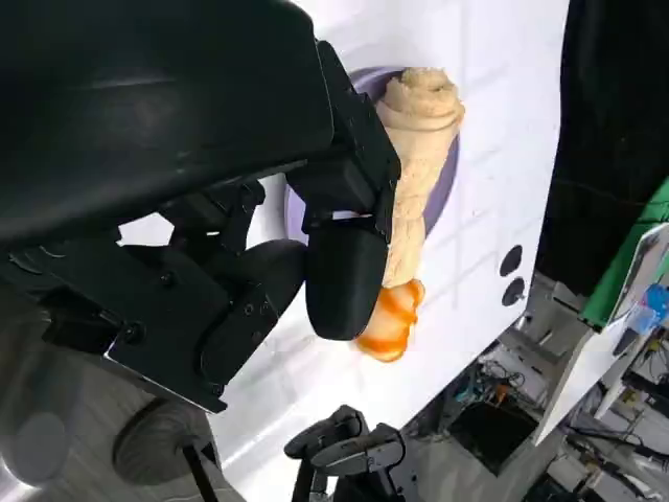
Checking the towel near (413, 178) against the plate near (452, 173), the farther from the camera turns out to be the plate.
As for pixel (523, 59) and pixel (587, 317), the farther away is pixel (587, 317).
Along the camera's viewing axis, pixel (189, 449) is 1186mm out.
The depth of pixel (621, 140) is 753mm.
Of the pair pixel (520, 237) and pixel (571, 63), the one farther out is pixel (571, 63).
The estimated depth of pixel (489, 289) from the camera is 661mm.
